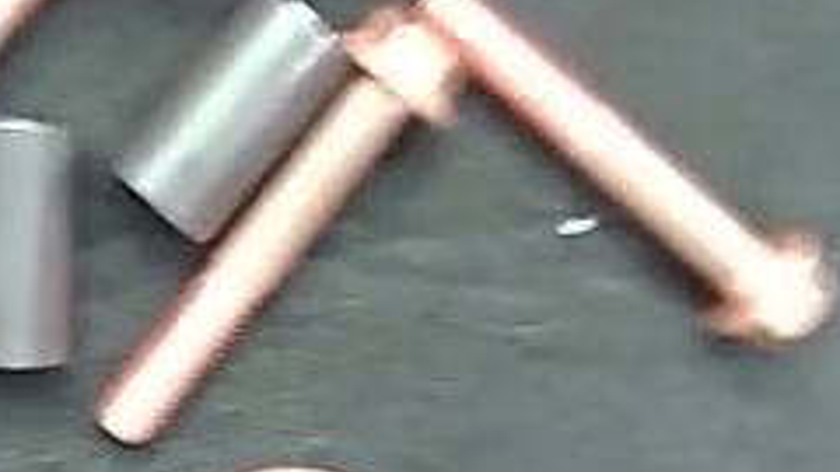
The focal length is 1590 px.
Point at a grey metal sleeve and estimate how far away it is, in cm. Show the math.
Pixel: (12, 162)
Edges: (12, 120), (12, 368)
Span in the image = 368 - 120 = 248 px
Physical span ≈ 3.3 cm
Depth = focal length × physical span / span in the image = 1590 × 3.3 / 248 = 21.2 cm
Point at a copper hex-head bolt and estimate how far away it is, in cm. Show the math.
Pixel: (407, 68)
Edges: (146, 443), (433, 29)
Span in the image = √((433 - 146)² + (443 - 29)²) = 504 px
Physical span ≈ 6.9 cm
Depth = focal length × physical span / span in the image = 1590 × 6.9 / 504 = 21.8 cm
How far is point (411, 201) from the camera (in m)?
0.23
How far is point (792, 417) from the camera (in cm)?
24.4
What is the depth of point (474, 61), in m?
0.22
